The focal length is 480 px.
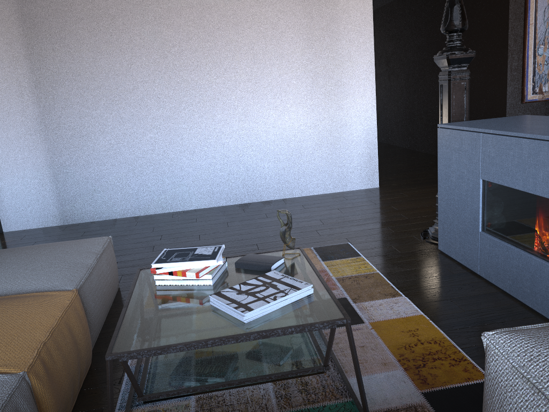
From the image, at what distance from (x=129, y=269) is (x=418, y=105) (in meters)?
5.59

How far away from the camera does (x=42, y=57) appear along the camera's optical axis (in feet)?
14.7

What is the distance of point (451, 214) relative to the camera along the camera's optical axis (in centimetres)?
295

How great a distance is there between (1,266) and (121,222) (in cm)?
238

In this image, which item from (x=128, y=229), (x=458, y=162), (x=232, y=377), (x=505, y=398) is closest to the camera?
(x=505, y=398)

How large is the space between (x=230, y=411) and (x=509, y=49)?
499 cm

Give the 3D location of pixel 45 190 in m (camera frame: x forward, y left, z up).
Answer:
(4.75, 2.29, 0.19)

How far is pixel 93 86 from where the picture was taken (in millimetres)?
4603

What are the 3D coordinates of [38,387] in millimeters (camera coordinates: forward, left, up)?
(1503, 747, -562)

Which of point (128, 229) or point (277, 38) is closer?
point (128, 229)

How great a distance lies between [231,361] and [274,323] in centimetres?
31

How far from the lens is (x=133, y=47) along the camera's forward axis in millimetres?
4578

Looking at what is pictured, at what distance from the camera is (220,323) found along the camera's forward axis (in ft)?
5.12

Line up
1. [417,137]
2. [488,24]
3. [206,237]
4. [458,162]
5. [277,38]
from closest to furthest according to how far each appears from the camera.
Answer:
[458,162] < [206,237] < [277,38] < [488,24] < [417,137]

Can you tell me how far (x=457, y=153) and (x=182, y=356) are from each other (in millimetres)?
1946

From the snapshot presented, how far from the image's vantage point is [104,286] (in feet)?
8.33

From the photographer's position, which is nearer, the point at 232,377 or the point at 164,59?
the point at 232,377

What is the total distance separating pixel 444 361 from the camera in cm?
193

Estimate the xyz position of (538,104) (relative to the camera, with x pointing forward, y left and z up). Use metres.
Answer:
(5.34, -2.97, 1.18)

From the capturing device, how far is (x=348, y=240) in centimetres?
357

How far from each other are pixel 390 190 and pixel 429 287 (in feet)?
8.39

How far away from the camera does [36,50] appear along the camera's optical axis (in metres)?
4.46
